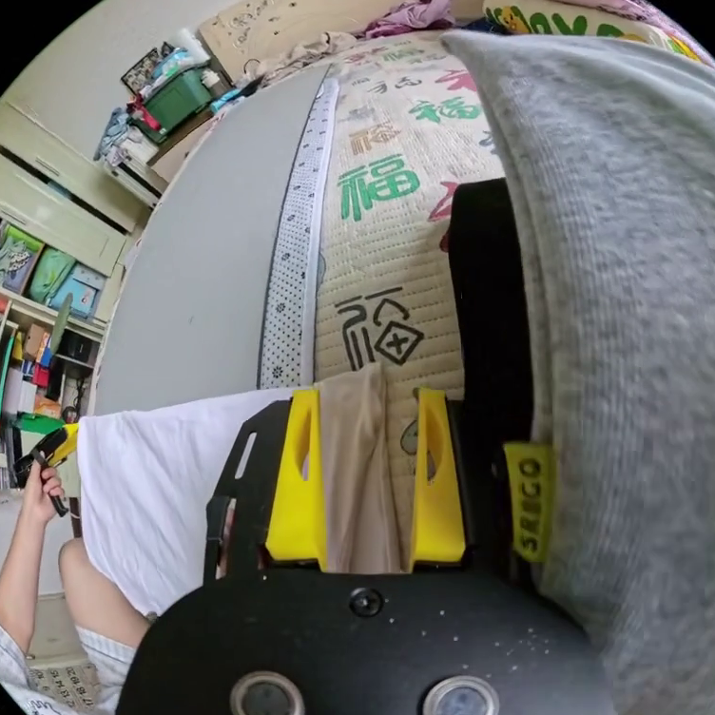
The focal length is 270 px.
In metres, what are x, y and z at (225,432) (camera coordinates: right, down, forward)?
(-0.109, 0.059, 0.199)

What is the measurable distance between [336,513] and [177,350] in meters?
0.258

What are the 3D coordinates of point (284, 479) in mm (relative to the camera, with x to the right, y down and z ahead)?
(-22, 35, 72)

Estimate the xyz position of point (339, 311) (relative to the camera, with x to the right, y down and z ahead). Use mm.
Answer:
(-15, -38, 221)

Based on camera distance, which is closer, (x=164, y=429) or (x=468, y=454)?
(x=468, y=454)

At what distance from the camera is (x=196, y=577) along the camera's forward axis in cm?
17.1

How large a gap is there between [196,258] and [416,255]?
12.11 inches

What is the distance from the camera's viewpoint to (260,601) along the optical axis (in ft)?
0.121

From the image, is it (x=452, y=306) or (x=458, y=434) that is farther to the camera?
(x=452, y=306)

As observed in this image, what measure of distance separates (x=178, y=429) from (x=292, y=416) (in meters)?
0.198

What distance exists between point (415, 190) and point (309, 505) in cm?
28.0

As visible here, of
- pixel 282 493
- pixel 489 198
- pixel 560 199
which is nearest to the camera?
pixel 560 199

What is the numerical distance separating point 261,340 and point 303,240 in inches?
4.38

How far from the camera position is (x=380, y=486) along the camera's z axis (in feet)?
0.551

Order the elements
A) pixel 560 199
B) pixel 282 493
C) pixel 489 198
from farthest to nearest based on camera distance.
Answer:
1. pixel 489 198
2. pixel 282 493
3. pixel 560 199

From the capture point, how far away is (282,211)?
11.41 inches

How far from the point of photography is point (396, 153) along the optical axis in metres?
0.270

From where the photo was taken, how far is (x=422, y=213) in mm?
226

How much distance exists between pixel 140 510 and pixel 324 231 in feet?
1.225

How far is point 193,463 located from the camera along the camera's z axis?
20.3 cm

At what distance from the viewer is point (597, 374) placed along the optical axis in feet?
0.111

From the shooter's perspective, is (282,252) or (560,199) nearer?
(560,199)

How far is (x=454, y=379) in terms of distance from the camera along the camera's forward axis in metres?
0.171
